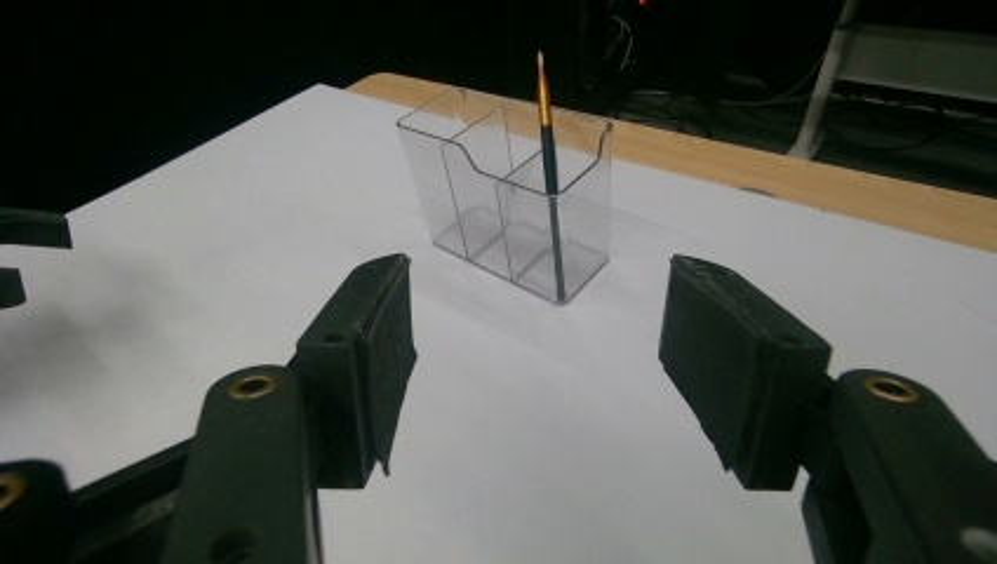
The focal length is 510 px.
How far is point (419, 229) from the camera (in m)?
0.417
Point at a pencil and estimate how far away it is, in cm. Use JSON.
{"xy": [549, 149], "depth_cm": 31.2}
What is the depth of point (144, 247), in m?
0.453
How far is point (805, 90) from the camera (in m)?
1.762
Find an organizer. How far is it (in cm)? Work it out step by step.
Location: (492, 212)
Edge pixels: (415, 175), (608, 217)
Span in the image = √((608 - 415)² + (217 - 175)²) = 198 px
Real span ≈ 13.2 cm
Depth = focal length × real span / span in the image = 510 × 13.2 / 198 = 34.0 cm
